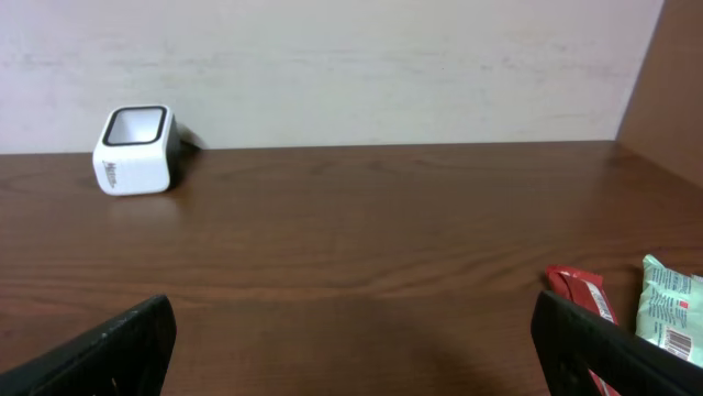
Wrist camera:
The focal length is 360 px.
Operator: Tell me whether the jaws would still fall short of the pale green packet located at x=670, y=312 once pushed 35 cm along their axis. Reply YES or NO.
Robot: NO
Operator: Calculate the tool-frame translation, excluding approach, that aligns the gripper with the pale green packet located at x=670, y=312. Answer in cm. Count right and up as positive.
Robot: [25.4, -12.9]
